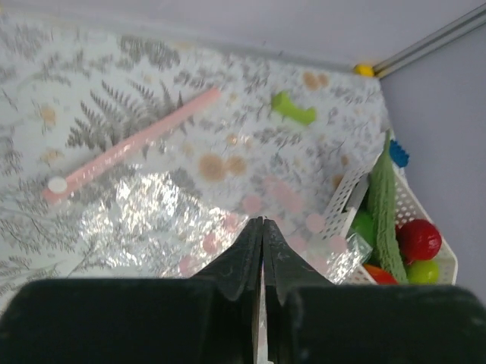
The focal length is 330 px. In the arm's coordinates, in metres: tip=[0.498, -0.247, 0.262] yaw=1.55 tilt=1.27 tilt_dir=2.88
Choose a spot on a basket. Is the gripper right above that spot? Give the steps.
Basket: pixel (346, 200)
Going straight down, the gripper lands at: (113, 260)
Offset right in the image ≈ 0.325 m
Offset up in the image ≈ 0.109 m
Image right, in the arm's axes = (cos(yaw), sin(yaw)) = (cos(1.55), sin(1.55)) = (0.021, 1.000)
Image up, in the arm's axes = (-sin(yaw), cos(yaw)) = (-1.000, 0.021)
Move = offset right · image right + offset up · image up = 0.325 · (0.021, 1.000) + 0.109 · (-1.000, 0.021) = (-0.102, 0.327) m
Goal = tip + move = (0.498, -0.247) + (-0.102, 0.327) = (0.396, 0.080) m
Length of the move = √((-0.102)² + 0.327²) = 0.343 m
Lined up (within 0.02 m)? 0.343 ≥ 0.02, so no
